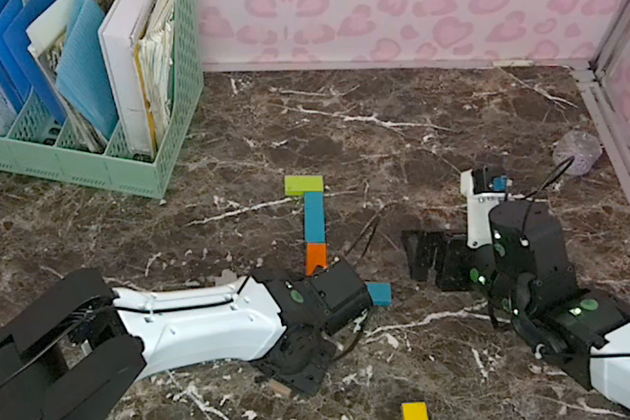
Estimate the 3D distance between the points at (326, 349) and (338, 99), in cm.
50.8
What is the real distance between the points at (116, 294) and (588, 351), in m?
0.411
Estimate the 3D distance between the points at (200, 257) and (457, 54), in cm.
63.8
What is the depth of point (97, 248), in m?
1.001
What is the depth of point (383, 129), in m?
1.147
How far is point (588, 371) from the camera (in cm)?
58.8
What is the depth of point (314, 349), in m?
0.793
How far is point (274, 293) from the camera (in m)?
0.633
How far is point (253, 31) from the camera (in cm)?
122.1
